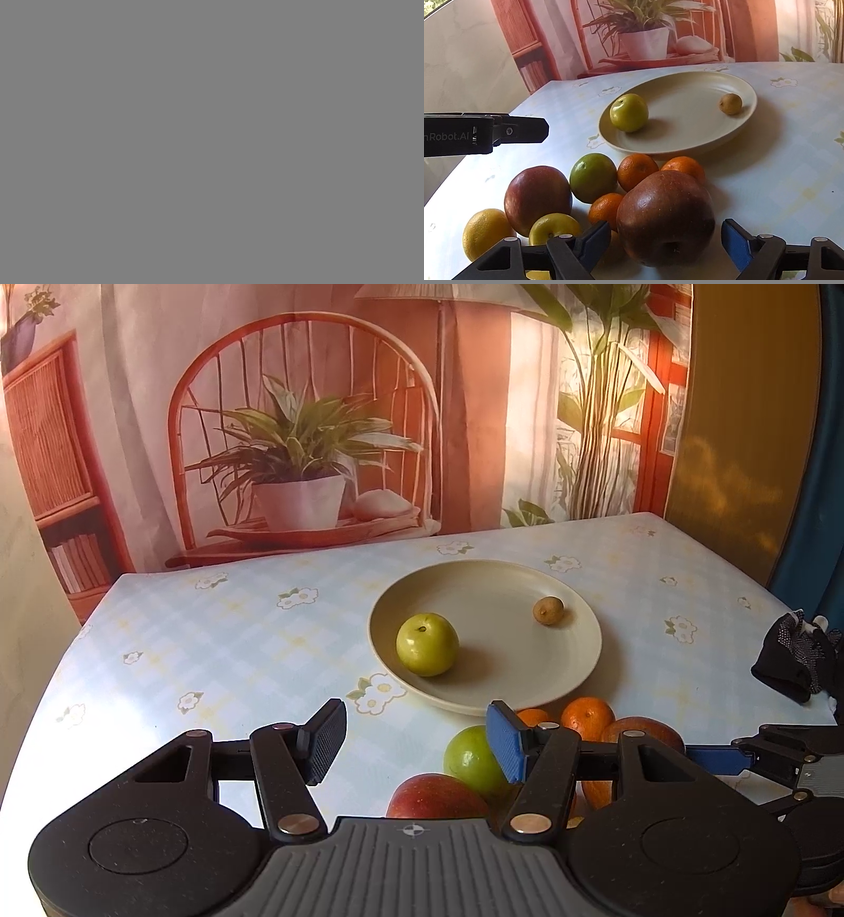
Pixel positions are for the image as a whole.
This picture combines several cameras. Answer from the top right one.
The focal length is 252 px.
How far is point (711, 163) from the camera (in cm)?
24.3
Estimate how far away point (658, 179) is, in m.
0.136
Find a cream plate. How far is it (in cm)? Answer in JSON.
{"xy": [687, 118], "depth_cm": 30.5}
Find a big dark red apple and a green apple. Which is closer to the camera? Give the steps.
Big dark red apple: pixel (666, 217), depth ≈ 12.3 cm
Green apple: pixel (629, 112), depth ≈ 28.6 cm
Compare the depths: 12.3 < 28.6
Answer: big dark red apple
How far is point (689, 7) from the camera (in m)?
0.486
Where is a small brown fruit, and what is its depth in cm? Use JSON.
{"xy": [730, 104], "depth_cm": 27.8}
